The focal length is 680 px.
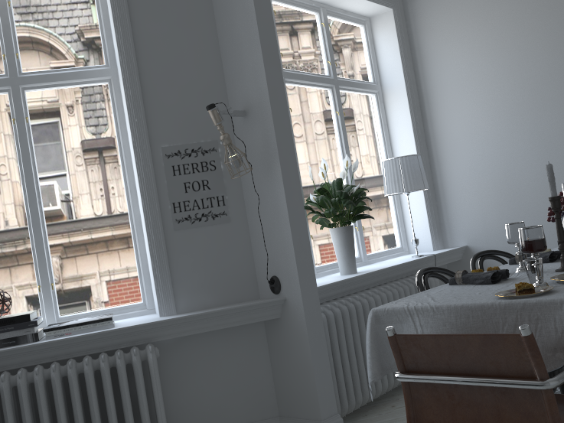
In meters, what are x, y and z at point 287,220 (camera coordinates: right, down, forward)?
(0.03, 0.05, 3.54)

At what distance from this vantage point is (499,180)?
5526 millimetres

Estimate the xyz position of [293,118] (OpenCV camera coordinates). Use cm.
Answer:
(8, -66, 478)

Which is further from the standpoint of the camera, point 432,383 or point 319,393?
point 319,393

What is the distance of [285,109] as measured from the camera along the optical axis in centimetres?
362

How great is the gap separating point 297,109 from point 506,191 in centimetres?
191

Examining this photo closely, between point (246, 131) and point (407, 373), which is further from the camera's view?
point (246, 131)

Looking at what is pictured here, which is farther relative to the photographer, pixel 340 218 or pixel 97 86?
pixel 340 218

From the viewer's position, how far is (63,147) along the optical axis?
3875 millimetres

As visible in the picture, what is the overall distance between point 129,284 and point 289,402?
3.72ft

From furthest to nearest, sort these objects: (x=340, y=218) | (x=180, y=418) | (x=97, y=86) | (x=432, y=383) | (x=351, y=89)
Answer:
(x=351, y=89) > (x=340, y=218) > (x=97, y=86) > (x=180, y=418) > (x=432, y=383)

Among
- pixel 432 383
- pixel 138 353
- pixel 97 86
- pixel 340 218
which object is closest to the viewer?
pixel 432 383

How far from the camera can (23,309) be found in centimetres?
376

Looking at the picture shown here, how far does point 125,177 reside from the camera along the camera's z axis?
155 inches

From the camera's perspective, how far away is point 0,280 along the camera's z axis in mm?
3739

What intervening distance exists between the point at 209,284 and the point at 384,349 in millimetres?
1430

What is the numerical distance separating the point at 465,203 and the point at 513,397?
3.95 meters

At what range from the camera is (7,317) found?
3.38m

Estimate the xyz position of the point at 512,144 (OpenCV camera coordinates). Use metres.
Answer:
(1.85, -0.54, 5.48)

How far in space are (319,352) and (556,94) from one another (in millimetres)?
3117

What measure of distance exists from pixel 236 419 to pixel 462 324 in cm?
181

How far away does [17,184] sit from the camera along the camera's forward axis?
380 cm

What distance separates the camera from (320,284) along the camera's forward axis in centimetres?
403
